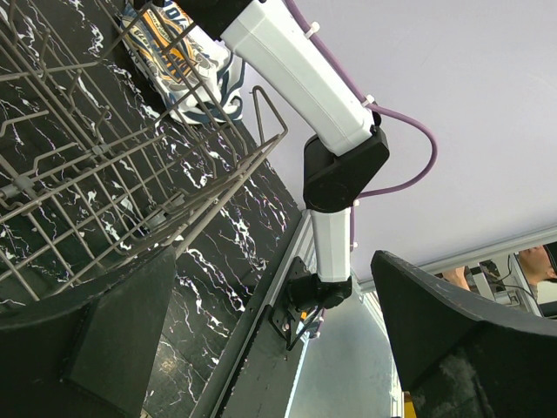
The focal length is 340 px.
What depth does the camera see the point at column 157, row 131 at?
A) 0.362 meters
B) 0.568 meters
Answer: B)
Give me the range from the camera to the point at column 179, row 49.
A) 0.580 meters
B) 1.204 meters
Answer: A)
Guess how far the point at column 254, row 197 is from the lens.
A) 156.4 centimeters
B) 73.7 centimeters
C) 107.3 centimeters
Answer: B)
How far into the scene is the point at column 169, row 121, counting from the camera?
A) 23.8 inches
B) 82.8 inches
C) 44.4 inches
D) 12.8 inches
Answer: A)
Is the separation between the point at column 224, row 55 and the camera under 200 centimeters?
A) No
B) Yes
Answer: B)
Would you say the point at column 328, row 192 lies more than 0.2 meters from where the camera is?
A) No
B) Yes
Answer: B)
